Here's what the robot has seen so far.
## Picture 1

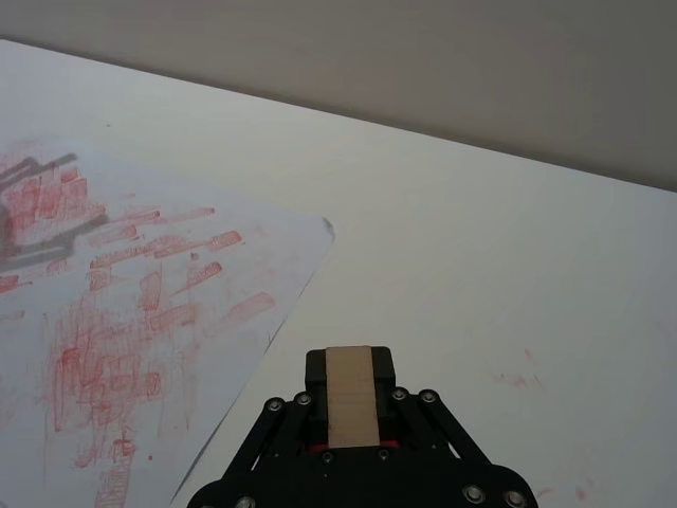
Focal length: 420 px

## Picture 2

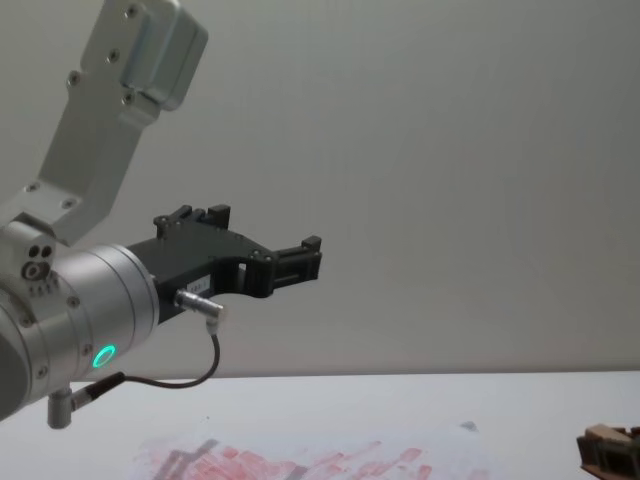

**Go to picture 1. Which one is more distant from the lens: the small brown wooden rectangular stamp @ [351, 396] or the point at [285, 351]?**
the point at [285, 351]

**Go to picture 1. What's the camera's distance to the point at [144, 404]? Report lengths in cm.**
21.3 cm

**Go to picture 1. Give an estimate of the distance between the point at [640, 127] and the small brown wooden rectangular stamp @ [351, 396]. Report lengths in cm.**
28.9 cm

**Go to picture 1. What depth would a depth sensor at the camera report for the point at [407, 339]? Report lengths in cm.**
23.5 cm

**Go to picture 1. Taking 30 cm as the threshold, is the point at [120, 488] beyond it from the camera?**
no

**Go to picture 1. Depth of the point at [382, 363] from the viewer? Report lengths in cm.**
15.0 cm

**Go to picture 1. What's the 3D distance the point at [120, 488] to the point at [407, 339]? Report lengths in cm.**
15.8 cm

